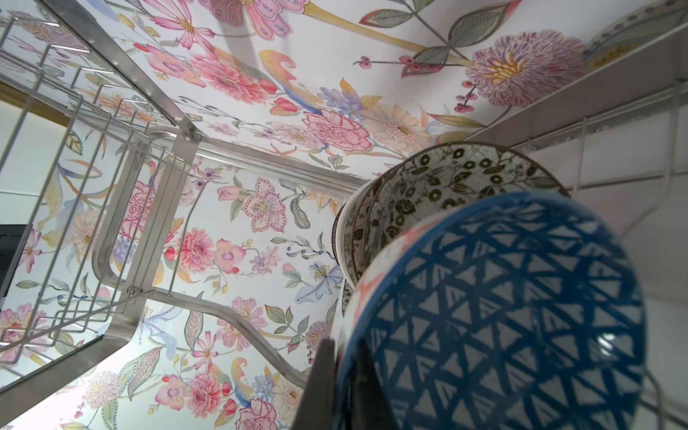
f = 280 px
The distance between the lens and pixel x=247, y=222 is 91.8cm.
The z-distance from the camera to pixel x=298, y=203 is 94.6cm.
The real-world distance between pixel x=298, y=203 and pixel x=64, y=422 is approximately 87.8cm.
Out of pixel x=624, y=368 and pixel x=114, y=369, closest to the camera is pixel x=624, y=368.
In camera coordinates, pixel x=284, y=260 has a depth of 93.8cm.
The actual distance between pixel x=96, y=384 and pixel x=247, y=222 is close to 60.4cm.
